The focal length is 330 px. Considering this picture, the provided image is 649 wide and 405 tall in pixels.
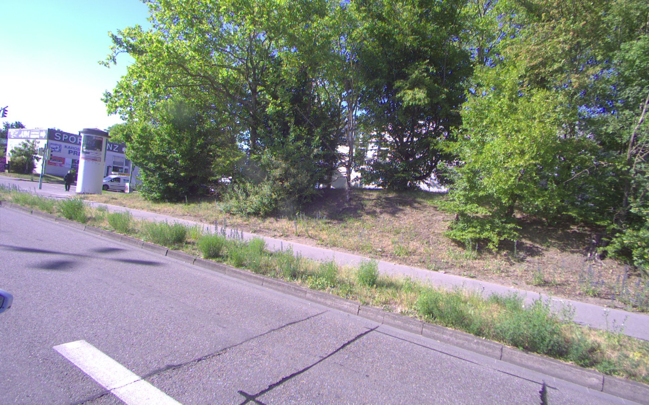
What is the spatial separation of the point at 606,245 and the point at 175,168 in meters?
16.8

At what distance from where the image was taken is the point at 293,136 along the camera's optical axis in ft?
48.9

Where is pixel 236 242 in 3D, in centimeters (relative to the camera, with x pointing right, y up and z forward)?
(-237, -78, 881)

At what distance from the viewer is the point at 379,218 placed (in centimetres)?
1276

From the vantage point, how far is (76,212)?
10.7 meters

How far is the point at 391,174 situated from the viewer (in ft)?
56.4

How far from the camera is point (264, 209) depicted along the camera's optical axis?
45.4 ft

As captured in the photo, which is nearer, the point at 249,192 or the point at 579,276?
the point at 579,276

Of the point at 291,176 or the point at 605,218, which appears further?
the point at 291,176

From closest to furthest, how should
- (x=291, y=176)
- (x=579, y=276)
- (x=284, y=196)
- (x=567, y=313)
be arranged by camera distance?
(x=567, y=313) < (x=579, y=276) < (x=284, y=196) < (x=291, y=176)

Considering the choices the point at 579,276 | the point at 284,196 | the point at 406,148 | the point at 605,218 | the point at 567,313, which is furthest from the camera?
the point at 406,148

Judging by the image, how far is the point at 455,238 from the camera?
9839 mm

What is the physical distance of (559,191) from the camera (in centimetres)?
901

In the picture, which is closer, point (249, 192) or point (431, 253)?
point (431, 253)

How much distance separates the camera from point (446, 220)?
35.6ft

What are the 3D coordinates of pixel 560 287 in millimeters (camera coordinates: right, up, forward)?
(5417, -1678, 7701)

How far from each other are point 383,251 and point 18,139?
6441 cm

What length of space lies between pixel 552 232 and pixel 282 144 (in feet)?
40.0

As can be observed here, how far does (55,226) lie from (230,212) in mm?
6056

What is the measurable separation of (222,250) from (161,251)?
157cm

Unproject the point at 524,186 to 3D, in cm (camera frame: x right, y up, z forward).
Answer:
(552, 68, 929)

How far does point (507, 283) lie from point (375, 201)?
22.4 feet

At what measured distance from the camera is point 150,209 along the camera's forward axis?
616 inches
